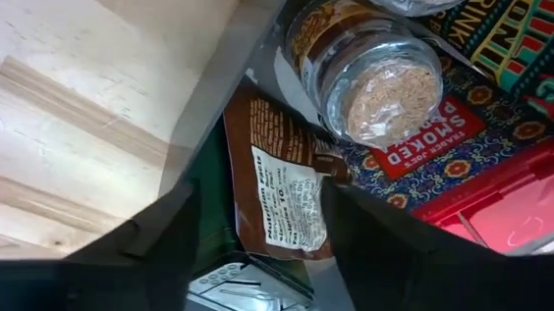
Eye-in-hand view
Prompt: If you index the photo as a matrix with rows counted from the top, does the brown pouch sit in an earlier row than the jar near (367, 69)? Return JSON.
Response: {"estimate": "no"}

Prompt: Sweeping your eyes across from the left edge, would the jar be seen after or before the midpoint? Return JSON.
Response: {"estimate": "after"}

Prompt: If only the left half of the picture were kept, would the jar be cropped out? Return JSON.
Response: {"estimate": "yes"}

Prompt: If the gripper traveled in a straight line from the camera to each object, which trip would be shorter, the brown pouch or the jar? Return JSON.
Response: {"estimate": "the jar"}

Prompt: In a depth map where nearer surfaces are rendered brighter, which of the brown pouch or the jar would appear darker? Return JSON.
Response: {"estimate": "the brown pouch"}

